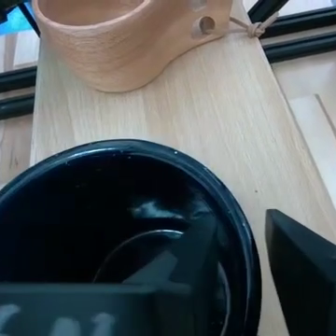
Q: State the gripper-frame displacement from the fingertips to the tan wooden cup @ (117, 42). Tell me briefly.
A: My fingers reach the tan wooden cup @ (117, 42) once I move 7.3cm left, 6.7cm up and 11.7cm forward.
